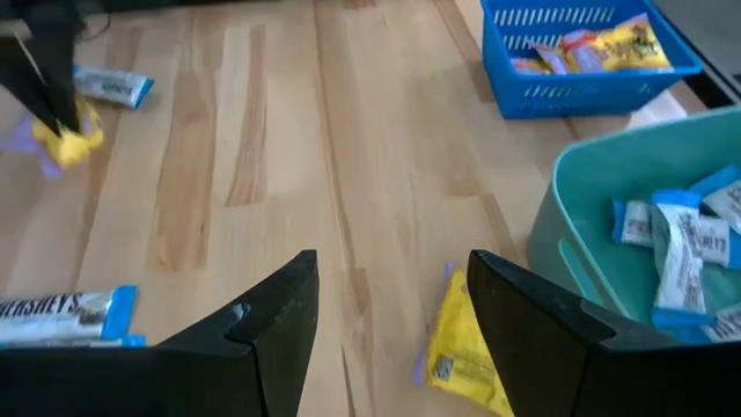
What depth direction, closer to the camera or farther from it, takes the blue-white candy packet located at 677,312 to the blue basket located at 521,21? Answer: Farther.
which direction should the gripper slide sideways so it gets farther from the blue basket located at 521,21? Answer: Left.
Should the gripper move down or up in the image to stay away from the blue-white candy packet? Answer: Up.
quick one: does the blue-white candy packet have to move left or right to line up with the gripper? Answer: Left.
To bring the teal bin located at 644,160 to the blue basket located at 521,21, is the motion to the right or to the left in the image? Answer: Left.
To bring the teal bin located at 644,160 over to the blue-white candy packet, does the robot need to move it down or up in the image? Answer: Down.
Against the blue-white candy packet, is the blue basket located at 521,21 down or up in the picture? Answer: Up.
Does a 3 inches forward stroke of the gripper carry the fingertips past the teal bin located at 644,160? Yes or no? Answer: No.
